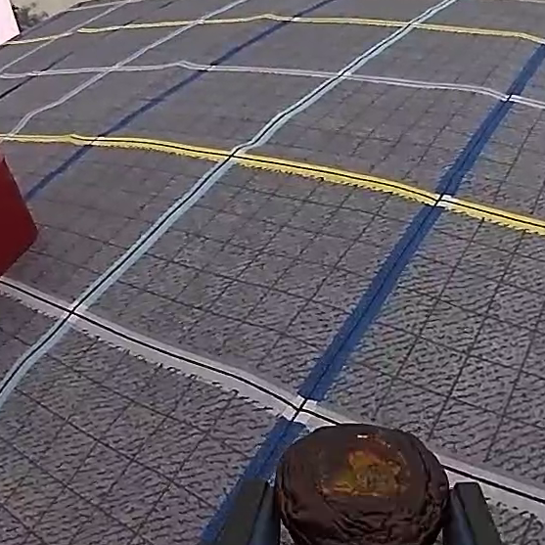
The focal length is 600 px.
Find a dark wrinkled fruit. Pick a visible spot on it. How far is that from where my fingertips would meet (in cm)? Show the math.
Where the fingertips would meet: pixel (364, 512), depth ≈ 12.9 cm
Dark wrinkled fruit: pixel (360, 496), depth ≈ 11.1 cm
Forward = object depth - fingertip depth = 11.1 - 12.9 = -1.8 cm
Right of the fingertips ≈ -0.1 cm
Down from the fingertips ≈ -0.8 cm
Straight-line distance = sqrt(forward^2 + right^2 + down^2) = sqrt((-1.8)^2 + (-0.1)^2 + (-0.8)^2) = 2.0 cm
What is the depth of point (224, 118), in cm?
30.3
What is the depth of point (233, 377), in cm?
17.5
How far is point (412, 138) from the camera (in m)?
0.266
